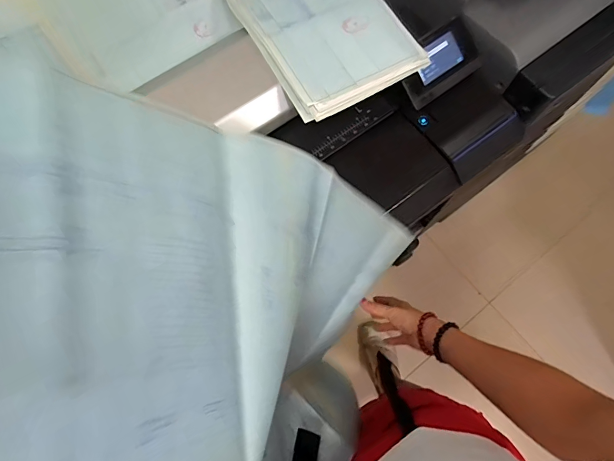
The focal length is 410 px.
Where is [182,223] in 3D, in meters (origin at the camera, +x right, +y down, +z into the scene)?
(-0.093, -0.006, 0.303)

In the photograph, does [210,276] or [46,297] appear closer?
[46,297]

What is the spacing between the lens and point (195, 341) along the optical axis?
280 millimetres

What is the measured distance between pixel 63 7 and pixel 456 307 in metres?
1.398

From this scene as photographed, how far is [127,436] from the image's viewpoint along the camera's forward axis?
220mm

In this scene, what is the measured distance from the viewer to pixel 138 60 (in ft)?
2.336

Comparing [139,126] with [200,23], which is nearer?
[139,126]

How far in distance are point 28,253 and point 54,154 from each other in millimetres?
67

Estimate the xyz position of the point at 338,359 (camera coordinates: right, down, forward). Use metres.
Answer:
(0.105, 0.432, 1.401)

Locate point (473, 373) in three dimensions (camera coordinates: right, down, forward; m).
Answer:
(0.219, 0.187, 0.547)

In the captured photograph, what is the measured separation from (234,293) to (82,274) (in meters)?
0.129

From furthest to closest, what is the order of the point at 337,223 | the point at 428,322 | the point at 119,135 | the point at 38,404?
the point at 428,322 → the point at 337,223 → the point at 119,135 → the point at 38,404

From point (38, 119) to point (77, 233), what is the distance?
0.250 feet

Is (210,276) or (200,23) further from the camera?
(200,23)

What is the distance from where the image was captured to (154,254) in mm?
267

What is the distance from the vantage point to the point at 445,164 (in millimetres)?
690

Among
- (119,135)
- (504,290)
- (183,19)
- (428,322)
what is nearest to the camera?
(119,135)

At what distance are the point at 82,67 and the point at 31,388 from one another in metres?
0.655

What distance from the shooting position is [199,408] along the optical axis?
0.891 ft

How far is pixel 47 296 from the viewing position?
0.658ft

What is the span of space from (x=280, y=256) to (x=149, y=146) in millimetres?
151

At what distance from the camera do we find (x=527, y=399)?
0.457m

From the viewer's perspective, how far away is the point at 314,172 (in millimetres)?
473
